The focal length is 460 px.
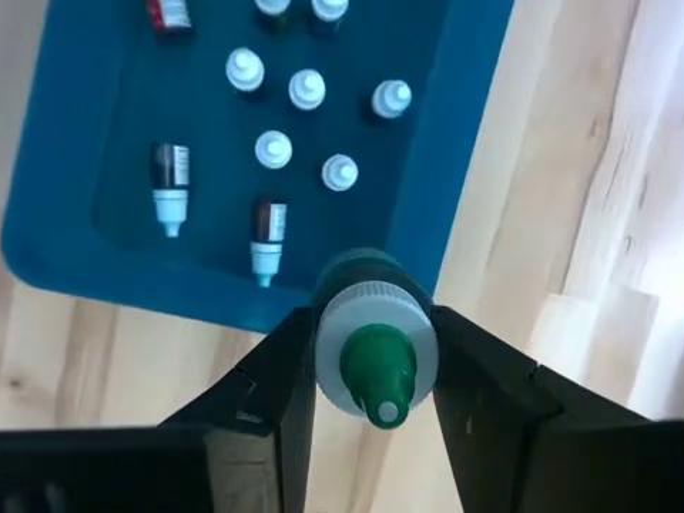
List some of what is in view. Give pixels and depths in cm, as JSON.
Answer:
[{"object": "green-topped food coloring bottle", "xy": [374, 355], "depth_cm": 8.7}]

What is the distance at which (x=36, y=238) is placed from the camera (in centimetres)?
20.2

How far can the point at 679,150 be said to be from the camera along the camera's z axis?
305mm

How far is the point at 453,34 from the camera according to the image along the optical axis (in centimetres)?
26.0

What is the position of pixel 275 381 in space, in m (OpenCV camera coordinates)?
(-0.010, 0.019, 0.070)

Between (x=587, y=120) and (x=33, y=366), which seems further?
(x=587, y=120)

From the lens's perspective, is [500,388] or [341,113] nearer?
[500,388]

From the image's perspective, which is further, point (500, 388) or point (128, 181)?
point (128, 181)

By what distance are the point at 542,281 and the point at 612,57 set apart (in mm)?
146

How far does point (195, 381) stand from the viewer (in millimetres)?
271

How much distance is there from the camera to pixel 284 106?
0.839 ft

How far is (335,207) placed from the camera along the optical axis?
0.27 meters

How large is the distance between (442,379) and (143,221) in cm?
21.0

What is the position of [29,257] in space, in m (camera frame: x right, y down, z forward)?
(-0.134, 0.000, 0.195)

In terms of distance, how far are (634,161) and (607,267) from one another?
0.07m

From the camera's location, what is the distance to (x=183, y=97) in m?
0.25

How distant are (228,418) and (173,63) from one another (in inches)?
9.18

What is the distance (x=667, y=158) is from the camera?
0.30m
